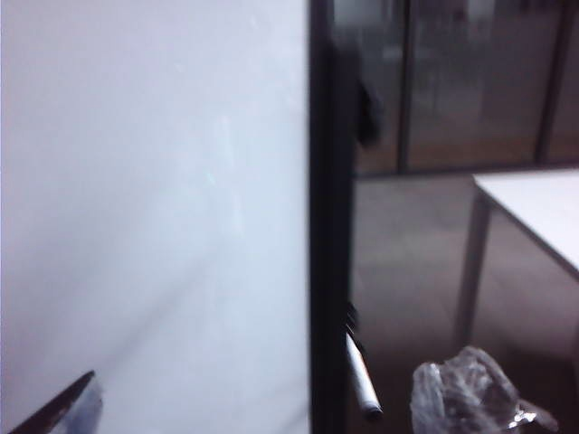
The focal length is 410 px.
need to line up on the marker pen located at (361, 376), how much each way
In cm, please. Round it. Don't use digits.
seven centimetres right; twenty-five centimetres down

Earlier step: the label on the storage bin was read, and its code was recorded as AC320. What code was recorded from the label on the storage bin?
The code recorded from the storage bin label was AC320.

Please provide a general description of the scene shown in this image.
The image is a blurry indoor view in which a large, plain white surface with a dark vertical edge fills the left side. To the right are a crumpled piece of clear plastic, a white object resembling a pen, and part of a white table. Dark-framed panels that appear to be glass stand in the background.

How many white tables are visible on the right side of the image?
One white table.

